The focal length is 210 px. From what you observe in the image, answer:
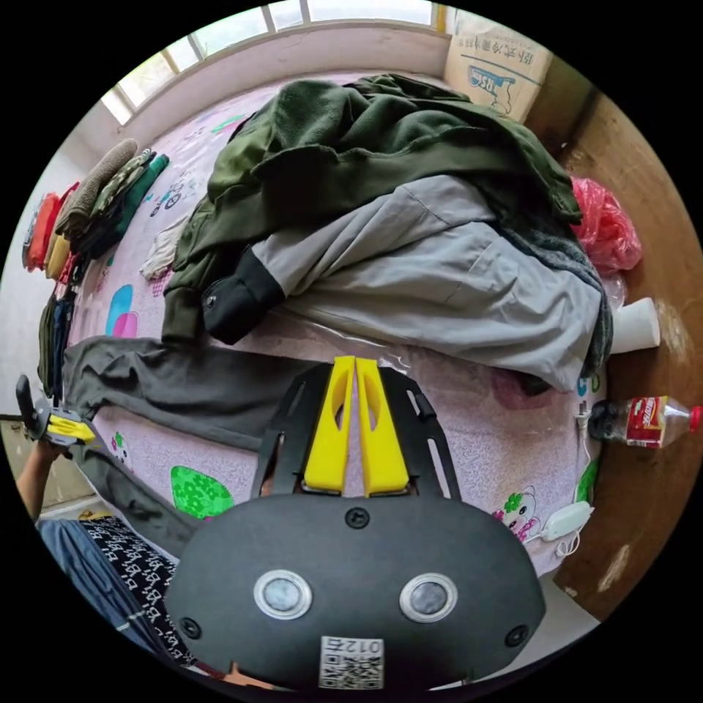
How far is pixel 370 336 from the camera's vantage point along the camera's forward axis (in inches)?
8.98

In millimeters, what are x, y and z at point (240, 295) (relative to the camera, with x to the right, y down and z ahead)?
(-120, -65, 192)

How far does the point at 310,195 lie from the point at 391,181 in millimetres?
102

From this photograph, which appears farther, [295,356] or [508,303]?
[295,356]

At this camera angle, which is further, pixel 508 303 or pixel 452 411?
pixel 452 411

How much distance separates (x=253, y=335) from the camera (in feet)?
0.85

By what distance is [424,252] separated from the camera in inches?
7.48

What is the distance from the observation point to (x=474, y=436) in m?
0.24

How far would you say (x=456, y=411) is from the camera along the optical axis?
0.24 m

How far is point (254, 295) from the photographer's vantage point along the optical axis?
0.625 ft

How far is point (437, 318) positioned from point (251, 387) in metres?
0.24

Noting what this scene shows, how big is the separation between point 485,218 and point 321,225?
0.20 m

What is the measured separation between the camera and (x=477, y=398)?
0.24 meters

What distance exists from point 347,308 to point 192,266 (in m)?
0.24

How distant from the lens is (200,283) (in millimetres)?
213

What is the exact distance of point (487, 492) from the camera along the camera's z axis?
8.74 inches

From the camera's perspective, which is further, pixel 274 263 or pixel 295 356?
pixel 295 356

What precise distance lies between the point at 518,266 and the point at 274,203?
0.28 meters

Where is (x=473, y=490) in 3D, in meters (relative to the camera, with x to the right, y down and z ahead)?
(0.167, 0.186, 0.224)

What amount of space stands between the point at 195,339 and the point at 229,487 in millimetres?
218

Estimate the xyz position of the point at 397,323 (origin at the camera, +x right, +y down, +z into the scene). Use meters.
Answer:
(0.046, -0.036, 0.213)
